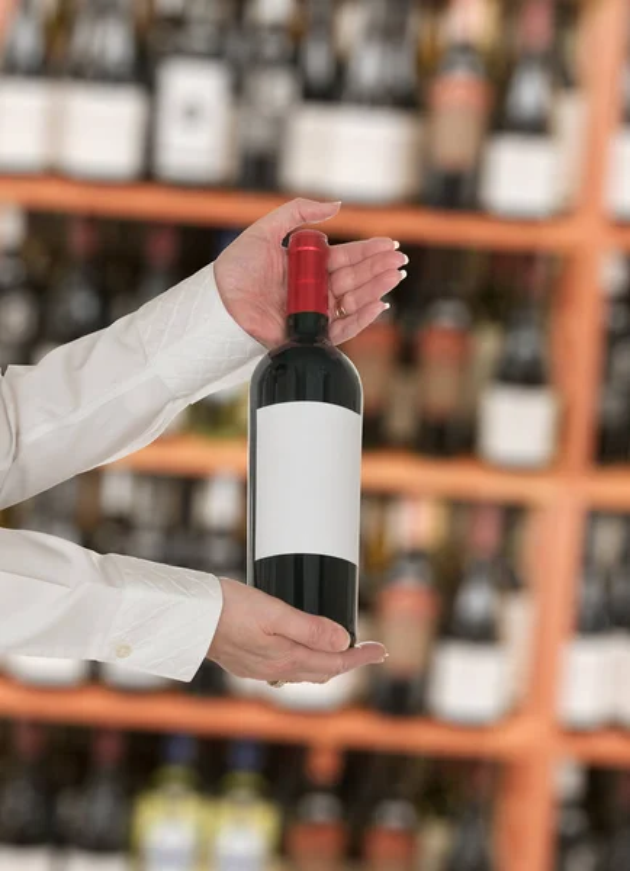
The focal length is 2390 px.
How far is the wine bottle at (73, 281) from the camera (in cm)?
253.9
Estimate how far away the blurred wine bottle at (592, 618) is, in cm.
235.8
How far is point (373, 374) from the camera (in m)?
2.45
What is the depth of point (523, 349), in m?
2.33
